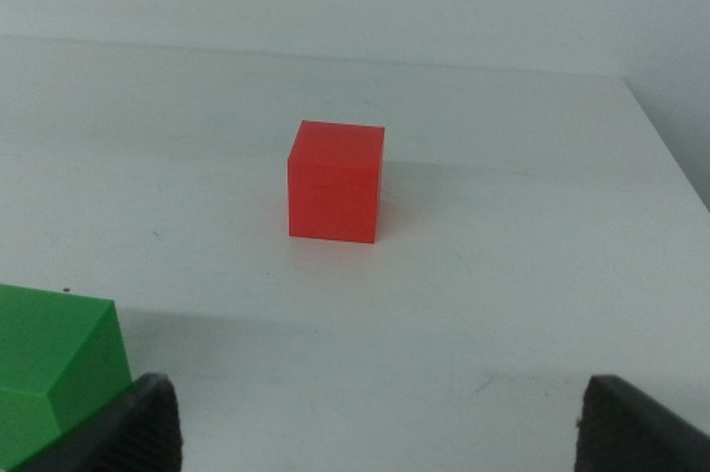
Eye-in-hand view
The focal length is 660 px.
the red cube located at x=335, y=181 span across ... 5.1cm.
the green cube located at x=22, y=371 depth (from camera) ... 23.3cm.
